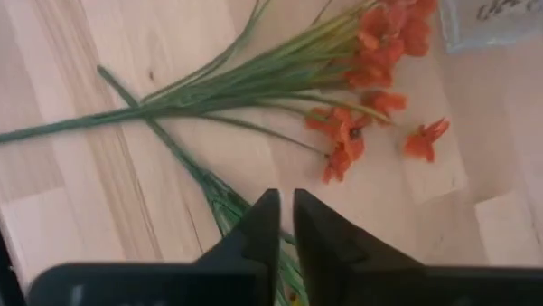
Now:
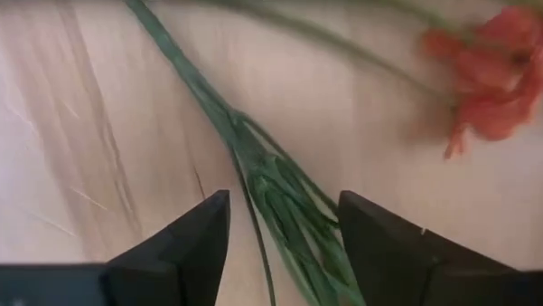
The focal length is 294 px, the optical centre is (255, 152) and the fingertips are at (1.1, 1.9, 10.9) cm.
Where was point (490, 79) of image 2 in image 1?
[340, 139]
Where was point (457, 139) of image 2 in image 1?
[330, 172]
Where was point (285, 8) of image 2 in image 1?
[227, 115]
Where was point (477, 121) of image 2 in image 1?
[336, 162]
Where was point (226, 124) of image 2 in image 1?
[199, 177]
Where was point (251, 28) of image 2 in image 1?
[210, 127]
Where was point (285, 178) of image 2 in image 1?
[233, 203]
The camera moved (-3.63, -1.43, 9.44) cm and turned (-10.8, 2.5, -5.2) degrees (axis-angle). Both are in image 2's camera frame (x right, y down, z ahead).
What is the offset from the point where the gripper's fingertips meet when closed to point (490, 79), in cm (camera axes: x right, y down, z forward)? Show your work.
Match in image 1: (340, 139)
Lens distortion: small
With the camera's turn undone = (340, 139) rotated by (10.8, -2.5, 5.2) degrees = (331, 90)
Parallax in x = 331 - 490 = -159 px
Pixels from centre = 331 - 255 = 76 px
Depth = (focal length × move right - pixels from centre × move ahead) / parallax = (294 × (-3.63) - 76 × 9.44) / (-159) = (-1067.22 - 717.44) / (-159) = -1784.66 / (-159) = 11.2 cm
Right of the camera = (x - centre x) × depth / focal length = (490 - 255) × 11.2 / 294 = 9.0 cm
Down from the camera = (y - centre y) × depth / focal length = (79 - 152) × 11.2 / 294 = -2.8 cm
From the fingertips = (right, down, depth) - fingertips = (9.0, -2.8, 11.2) - (1.1, 1.9, 10.9) = (7.9, -4.7, 0.3) cm
If I closed now, would that point be between the fingertips? no
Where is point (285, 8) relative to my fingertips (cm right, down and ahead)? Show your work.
Match in image 1: (227, 115)
Lens distortion: small
With the camera's turn undone = (227, 115) rotated by (10.8, -2.5, 5.2) degrees = (219, 53)
Parallax in x = 219 - 285 = -66 px
Pixels from centre = 219 - 255 = -36 px
Depth = (focal length × move right - pixels from centre × move ahead) / parallax = (294 × (-3.63) - (-36) × 9.44) / (-66) = (-1067.22 - (-339.84)) / (-66) = -727.38 / (-66) = 11.0 cm
Right of the camera = (x - centre x) × depth / focal length = (285 - 255) × 11.0 / 294 = 1.1 cm
Down from the camera = (y - centre y) × depth / focal length = (8 - 152) × 11.0 / 294 = -5.4 cm
From the fingertips = (right, down, depth) - fingertips = (1.1, -5.4, 11.0) - (1.1, 1.9, 10.9) = (0.0, -7.3, 0.1) cm
If I closed now, would that point be between the fingertips? no
